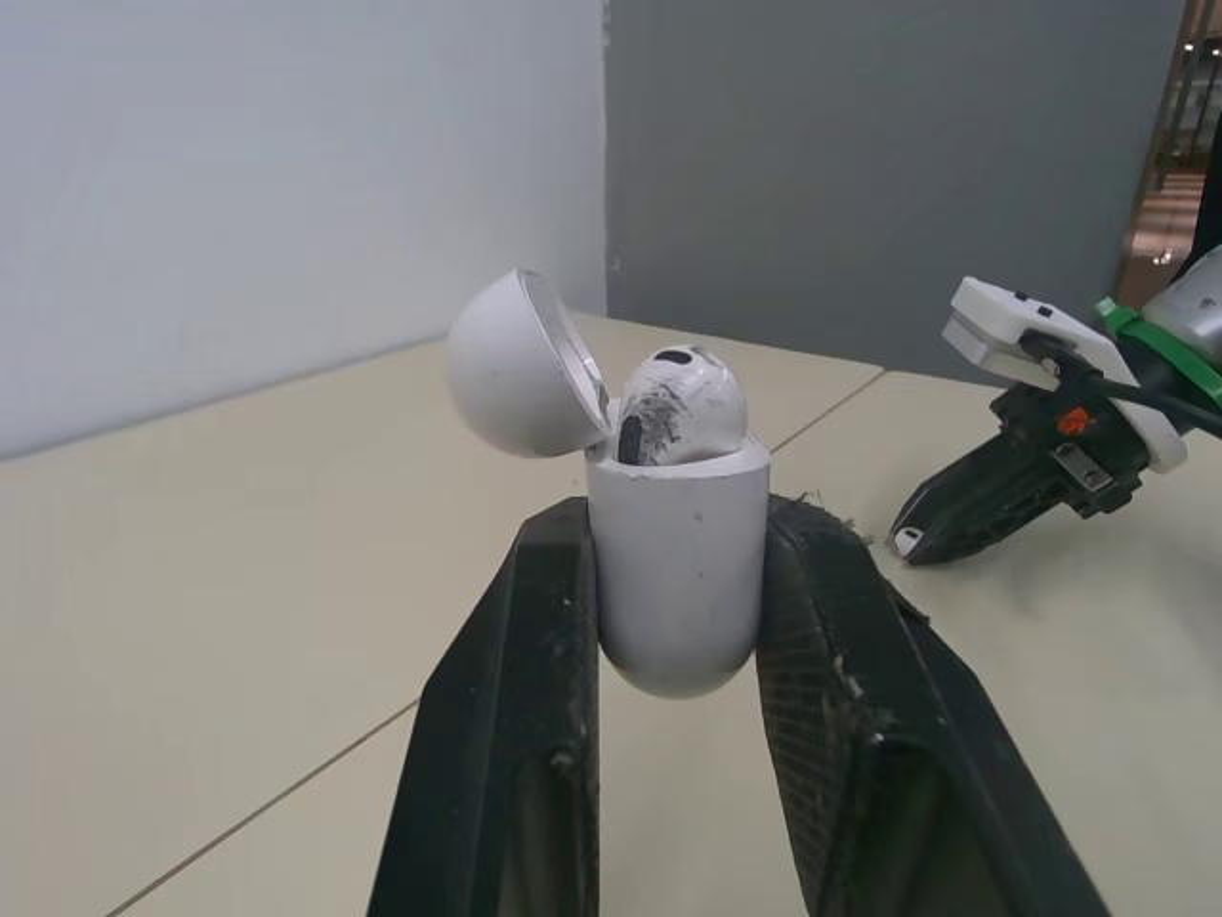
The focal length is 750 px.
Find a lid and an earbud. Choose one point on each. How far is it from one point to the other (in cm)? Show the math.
Lid: at (527, 392), depth ~ 7.5 cm
Earbud: at (684, 402), depth ~ 7.6 cm
Offset in the image plane ~ 1.6 cm
Depth offset = 7.6 - 7.5 = 0.1 cm
Distance = sqrt(offset in the image plane**2 + depth offset**2) = sqrt(1.6**2 + 0.1**2) = 1.6 cm
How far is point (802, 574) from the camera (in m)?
0.073
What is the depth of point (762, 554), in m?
0.081
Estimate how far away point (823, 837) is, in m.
0.065
